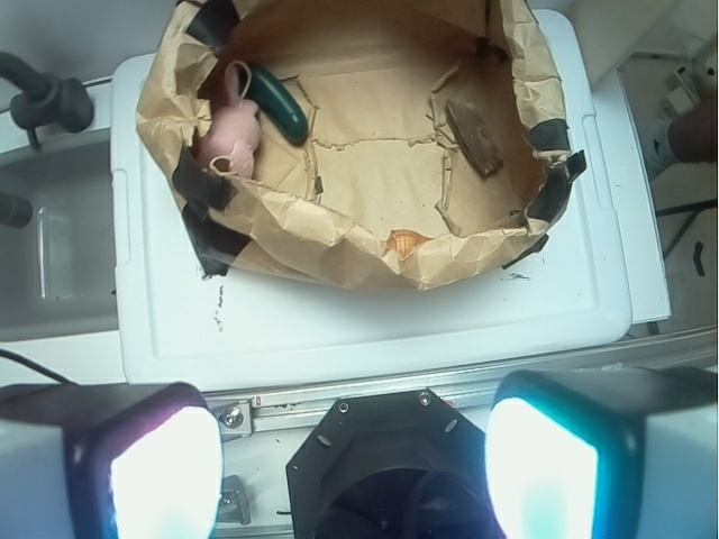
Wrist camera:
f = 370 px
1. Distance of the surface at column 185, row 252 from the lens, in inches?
12.1
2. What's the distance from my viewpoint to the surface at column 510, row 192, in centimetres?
30.0
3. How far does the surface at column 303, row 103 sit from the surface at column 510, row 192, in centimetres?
19.0
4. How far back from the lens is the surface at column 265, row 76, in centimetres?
29.9
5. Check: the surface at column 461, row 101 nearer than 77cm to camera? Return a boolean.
True
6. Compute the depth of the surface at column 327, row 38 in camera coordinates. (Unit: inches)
12.0
